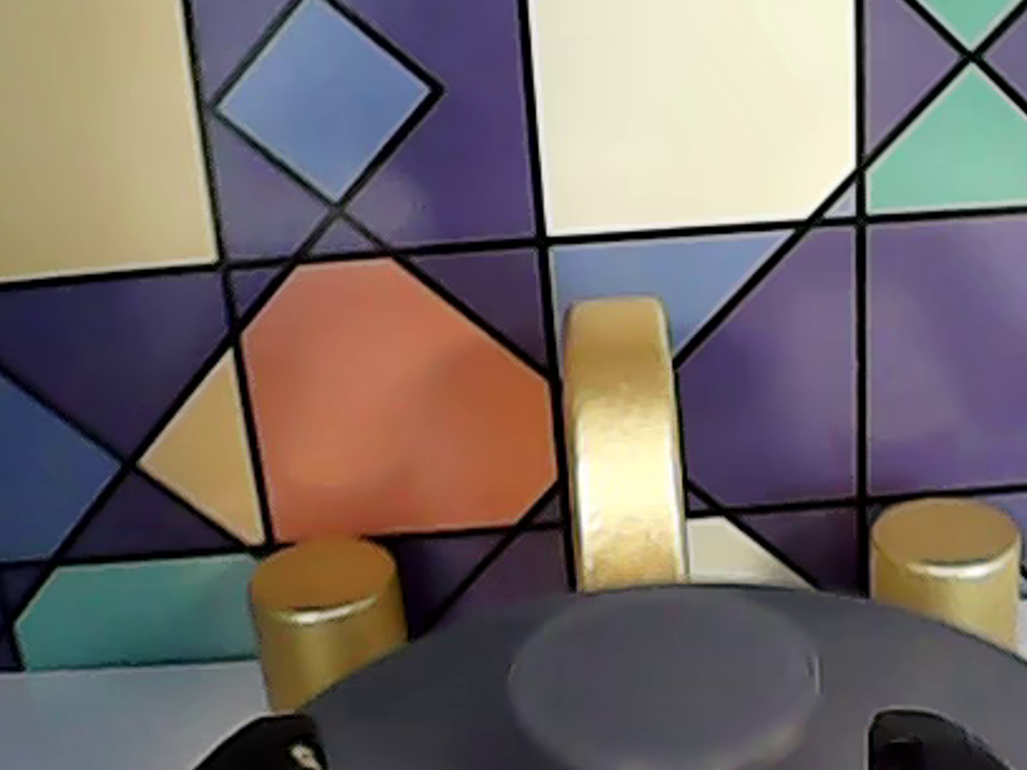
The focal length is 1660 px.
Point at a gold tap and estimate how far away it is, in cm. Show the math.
Position in the image: (622, 444)
Edges: (565, 447), (678, 438)
Apparent span = √((678 - 565)² + (447 - 438)²) = 113 px
Real span ≈ 1.8 cm
Depth = focal length · real span / apparent span = 1660 · 1.8 / 113 = 26.4 cm
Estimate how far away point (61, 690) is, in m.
0.340
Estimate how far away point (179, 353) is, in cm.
31.2
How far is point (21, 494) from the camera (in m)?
0.325
